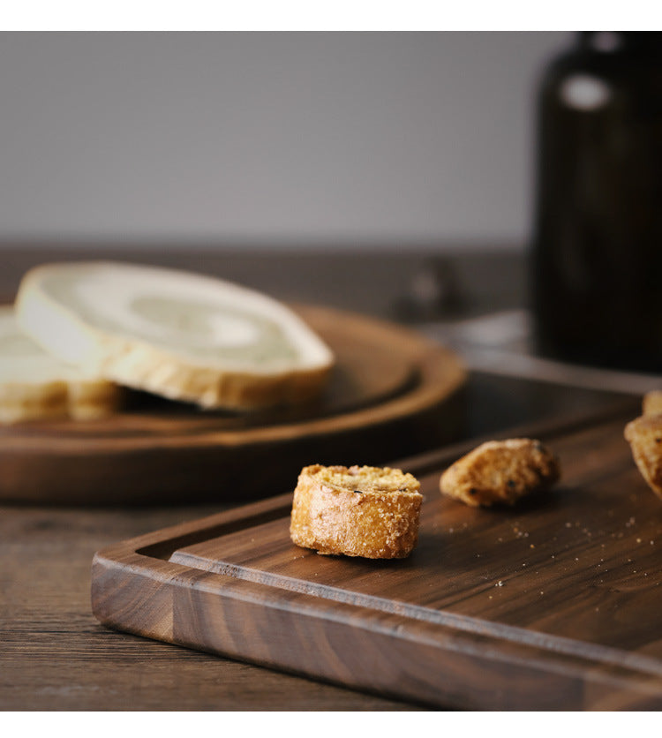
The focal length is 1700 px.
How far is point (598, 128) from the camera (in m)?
0.665
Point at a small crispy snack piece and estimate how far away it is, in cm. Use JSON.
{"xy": [357, 510], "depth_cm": 44.0}
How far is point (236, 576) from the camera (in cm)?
43.3
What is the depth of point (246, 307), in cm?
67.7
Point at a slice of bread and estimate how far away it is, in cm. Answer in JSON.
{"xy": [175, 334], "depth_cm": 61.5}
